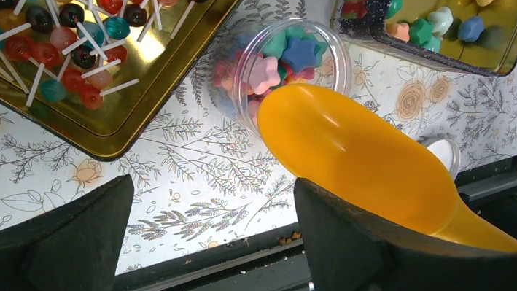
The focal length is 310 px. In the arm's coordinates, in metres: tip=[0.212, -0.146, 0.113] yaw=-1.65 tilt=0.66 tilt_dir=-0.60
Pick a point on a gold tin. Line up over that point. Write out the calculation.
Gold tin: at (101, 130)
Where the gripper would land: (163, 130)
Error right in the image ≈ -0.045 m
Error up in the image ≈ 0.004 m
Image right, in the arm's axes = (cos(yaw), sin(yaw)) = (cos(-1.65), sin(-1.65)) = (-0.079, -0.997)
Image up, in the arm's axes = (-sin(yaw), cos(yaw)) = (0.997, -0.079)
Move = error right * image right + error up * image up = -0.045 * (-0.079, -0.997) + 0.004 * (0.997, -0.079) = (0.008, 0.045) m
Target = tip + move = (0.212, -0.146) + (0.008, 0.045) = (0.220, -0.101) m
Distance to move = sqrt(0.008^2 + 0.045^2) = 0.046 m
Lined up to begin with (within 0.02 m)? 0.046 >= 0.02, so no
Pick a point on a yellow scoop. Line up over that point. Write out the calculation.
Yellow scoop: at (333, 143)
Where the gripper would land: (163, 130)
Error right in the image ≈ 0.085 m
Error up in the image ≈ 0.007 m, ignoring height (the point only appears below the landing spot because of the viewpoint)
Image right, in the arm's axes = (cos(yaw), sin(yaw)) = (cos(-1.65), sin(-1.65)) = (-0.079, -0.997)
Image up, in the arm's axes = (-sin(yaw), cos(yaw)) = (0.997, -0.079)
Move = error right * image right + error up * image up = 0.085 * (-0.079, -0.997) + 0.007 * (0.997, -0.079) = (0.000, -0.085) m
Target = tip + move = (0.212, -0.146) + (0.000, -0.085) = (0.212, -0.231) m
Distance to move = sqrt(0.000^2 + (-0.085)^2) = 0.085 m
Lined up to begin with (within 0.02 m)? 0.085 >= 0.02, so no
